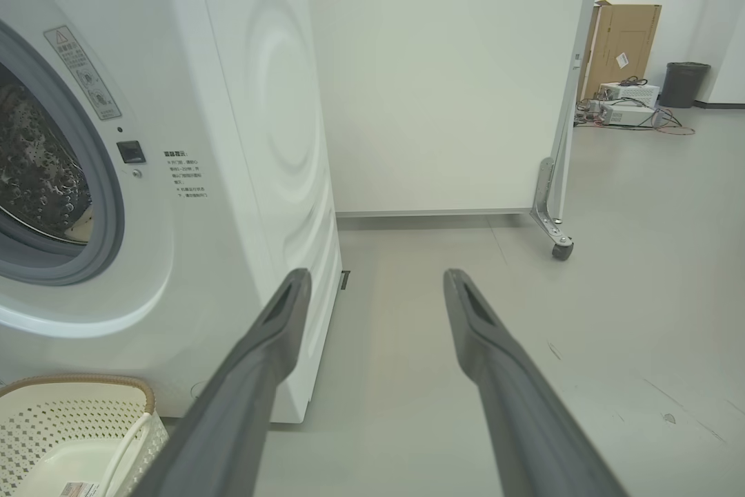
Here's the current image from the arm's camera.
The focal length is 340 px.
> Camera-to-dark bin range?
2.19 meters
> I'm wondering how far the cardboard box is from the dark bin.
0.51 meters
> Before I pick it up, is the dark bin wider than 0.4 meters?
No
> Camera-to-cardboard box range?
2.32 meters
